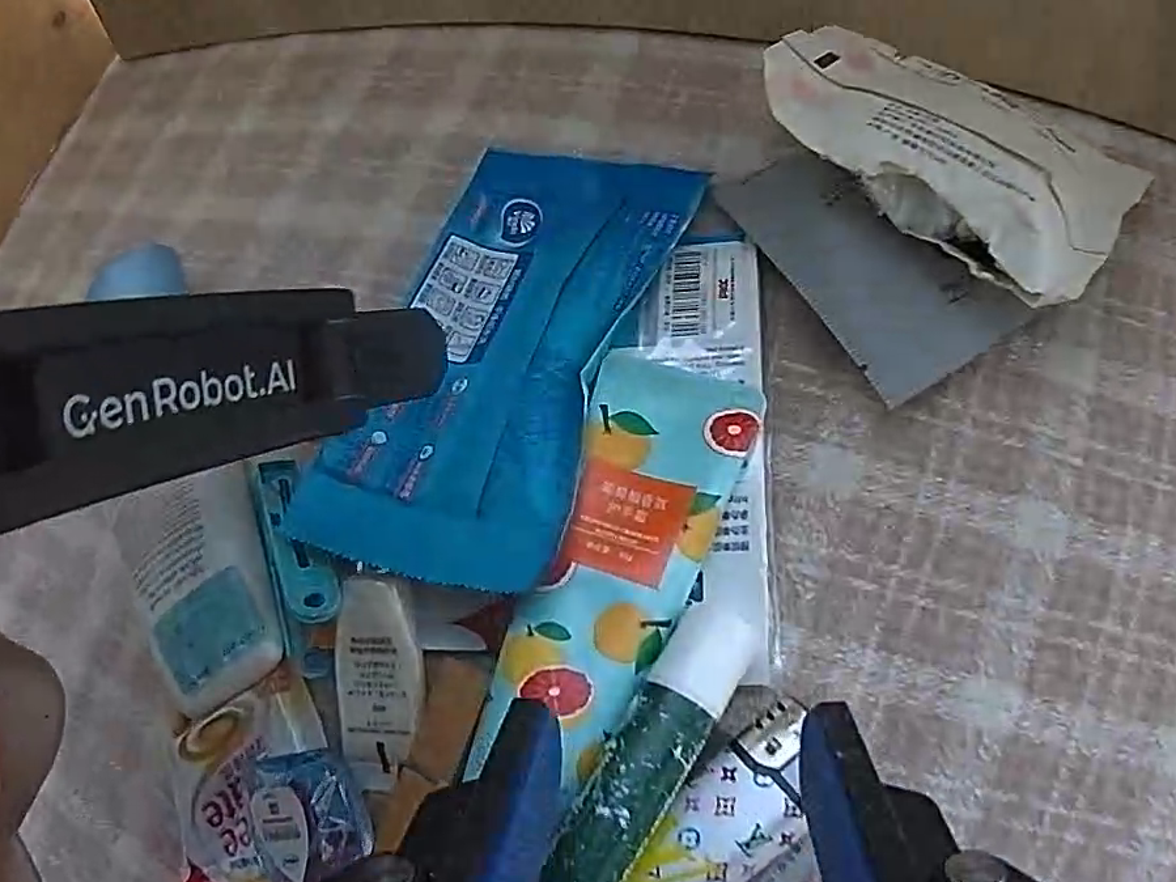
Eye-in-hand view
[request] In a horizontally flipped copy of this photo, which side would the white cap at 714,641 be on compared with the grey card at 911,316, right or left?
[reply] right
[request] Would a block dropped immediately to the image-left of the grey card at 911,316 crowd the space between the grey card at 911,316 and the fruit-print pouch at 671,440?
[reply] yes
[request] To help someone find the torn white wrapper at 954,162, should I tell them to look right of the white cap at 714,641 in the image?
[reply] yes
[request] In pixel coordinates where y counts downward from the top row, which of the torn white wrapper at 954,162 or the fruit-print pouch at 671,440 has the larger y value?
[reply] the fruit-print pouch
